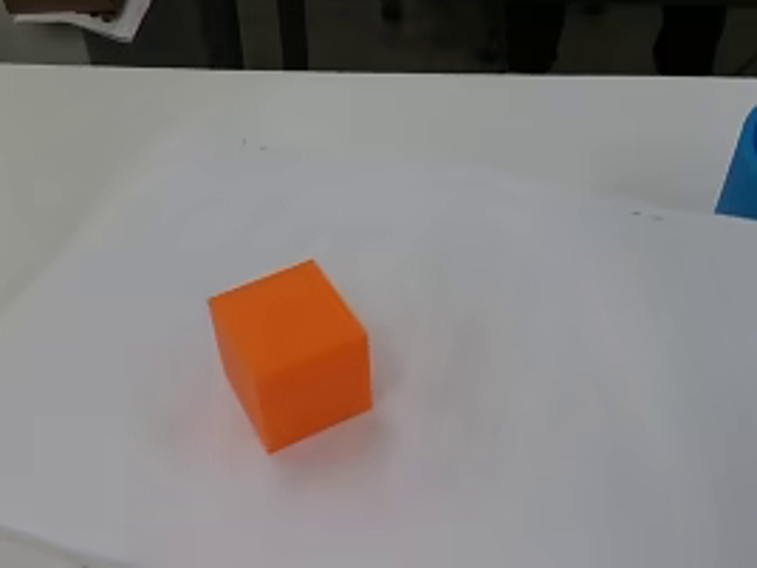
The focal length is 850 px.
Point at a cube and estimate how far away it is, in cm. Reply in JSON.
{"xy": [292, 354], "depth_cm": 26.7}
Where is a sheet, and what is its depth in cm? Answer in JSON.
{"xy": [532, 315], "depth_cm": 32.1}
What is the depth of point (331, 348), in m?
0.27
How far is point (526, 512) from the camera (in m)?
0.27
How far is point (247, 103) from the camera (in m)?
0.74
